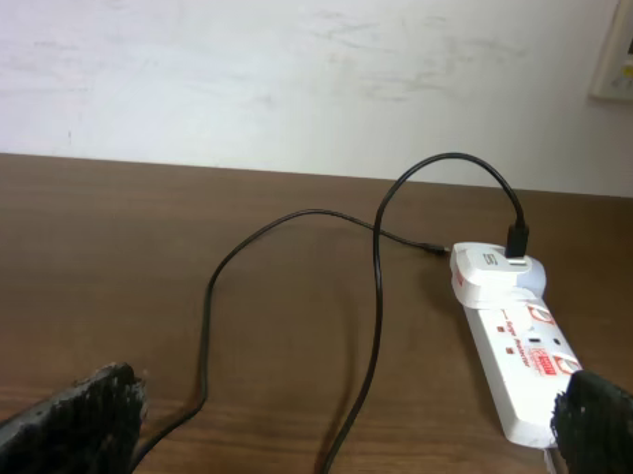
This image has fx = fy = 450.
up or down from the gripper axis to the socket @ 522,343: down
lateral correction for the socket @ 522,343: right
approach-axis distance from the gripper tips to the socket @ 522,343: 19 cm
